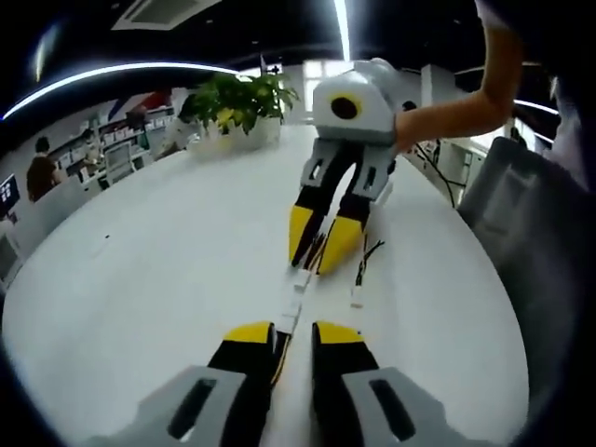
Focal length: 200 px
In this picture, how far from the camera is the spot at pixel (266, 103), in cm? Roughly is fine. 55 cm
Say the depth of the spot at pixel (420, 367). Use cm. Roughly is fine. 9 cm
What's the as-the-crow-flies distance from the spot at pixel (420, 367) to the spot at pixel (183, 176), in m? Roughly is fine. 0.61 m
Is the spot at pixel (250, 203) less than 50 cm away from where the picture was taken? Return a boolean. true
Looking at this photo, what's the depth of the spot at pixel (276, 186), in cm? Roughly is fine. 35 cm
